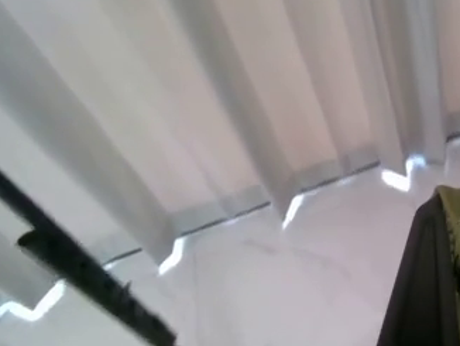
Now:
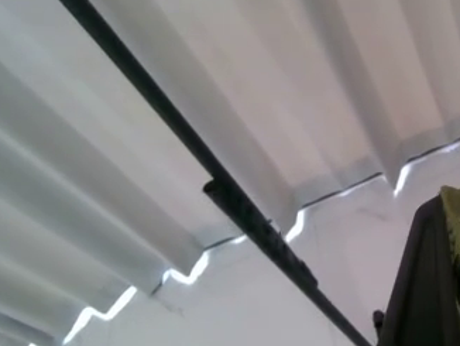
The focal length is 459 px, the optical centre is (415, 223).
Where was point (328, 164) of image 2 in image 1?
[212, 190]
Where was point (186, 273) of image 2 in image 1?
[31, 306]
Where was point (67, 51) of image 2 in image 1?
out of view
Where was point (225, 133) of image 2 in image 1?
[87, 152]
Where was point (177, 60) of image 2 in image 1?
[25, 66]
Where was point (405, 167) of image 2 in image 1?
[296, 198]
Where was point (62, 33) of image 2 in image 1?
out of view
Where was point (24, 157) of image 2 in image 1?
out of view
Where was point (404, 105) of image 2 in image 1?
[297, 135]
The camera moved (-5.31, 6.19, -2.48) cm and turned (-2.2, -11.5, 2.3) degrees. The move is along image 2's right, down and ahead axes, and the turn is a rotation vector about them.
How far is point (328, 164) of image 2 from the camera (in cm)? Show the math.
Match in image 1: (212, 190)
Lens distortion: small
Corrected for the turn = (212, 190) rotated by (2.2, 11.5, -2.3) degrees = (313, 181)
Shift in y = 181 - 164 = 17 px
Pixels from centre = 181 - 223 = -42 px
Depth = (focal length * move down - pixels from centre * move ahead) / shift = (459 * 6.19 - (-42) * (-2.48)) / 17 = (2841.21 - 104.16) / 17 = 2737.05 / 17 = 161.0 cm
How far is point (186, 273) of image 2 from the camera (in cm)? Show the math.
Match in image 1: (31, 306)
Lens distortion: too large to triangulate
Depth by eye: about 163.8 cm
